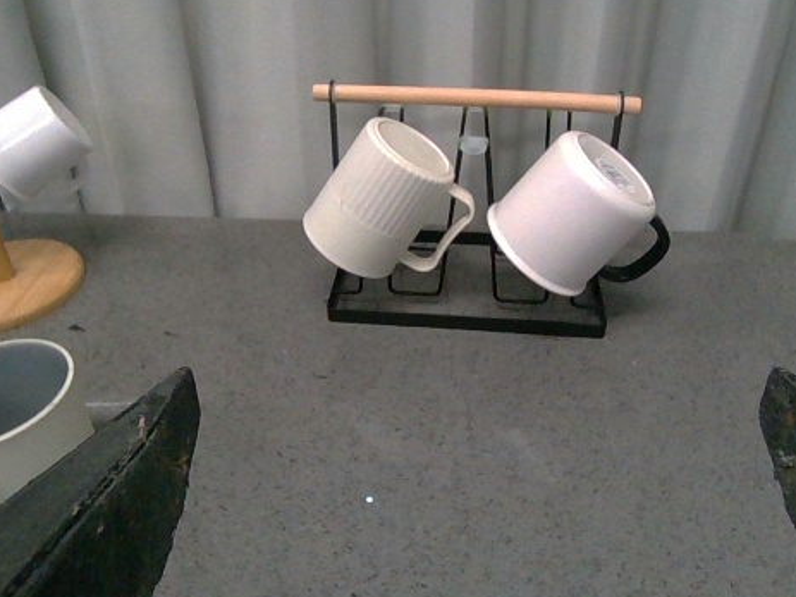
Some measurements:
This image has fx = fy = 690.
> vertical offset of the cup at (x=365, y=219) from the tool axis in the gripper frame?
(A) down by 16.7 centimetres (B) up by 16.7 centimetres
(A)
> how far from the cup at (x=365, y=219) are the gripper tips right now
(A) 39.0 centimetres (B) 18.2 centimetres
(A)
